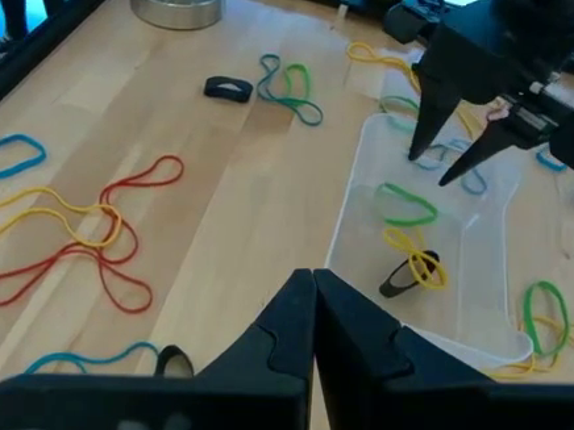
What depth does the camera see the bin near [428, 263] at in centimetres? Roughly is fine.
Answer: 37 centimeters.
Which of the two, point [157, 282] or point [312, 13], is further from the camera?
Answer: Point [312, 13].
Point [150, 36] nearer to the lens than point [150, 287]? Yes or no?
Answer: No.
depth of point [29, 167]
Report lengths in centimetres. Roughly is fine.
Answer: 37 centimeters.
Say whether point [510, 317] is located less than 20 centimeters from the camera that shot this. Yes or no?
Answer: No.
